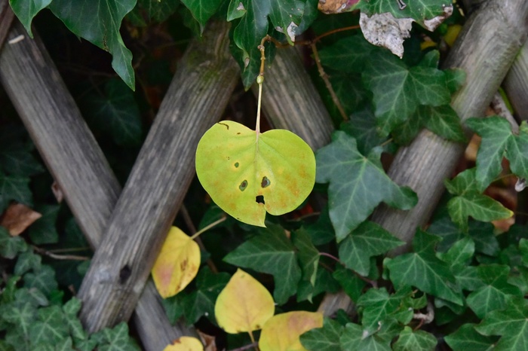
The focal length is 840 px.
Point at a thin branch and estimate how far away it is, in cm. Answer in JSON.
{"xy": [59, 256], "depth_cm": 88.4}
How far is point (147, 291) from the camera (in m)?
0.836
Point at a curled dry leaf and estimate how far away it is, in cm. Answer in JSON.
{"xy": [176, 264], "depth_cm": 82.3}
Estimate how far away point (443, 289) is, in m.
0.751
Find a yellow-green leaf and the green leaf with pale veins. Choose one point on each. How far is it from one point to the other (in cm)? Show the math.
Yellow-green leaf: at (255, 170), depth ~ 68.3 cm
Green leaf with pale veins: at (356, 184), depth ~ 75.3 cm
Difference across the image ~ 9.1 cm
Depth difference = 75.3 - 68.3 = 7.0 cm
Distance = sqrt(difference across the image**2 + depth difference**2) = sqrt(9.1**2 + 7.0**2) = 11.5 cm
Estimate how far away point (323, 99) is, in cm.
82.6
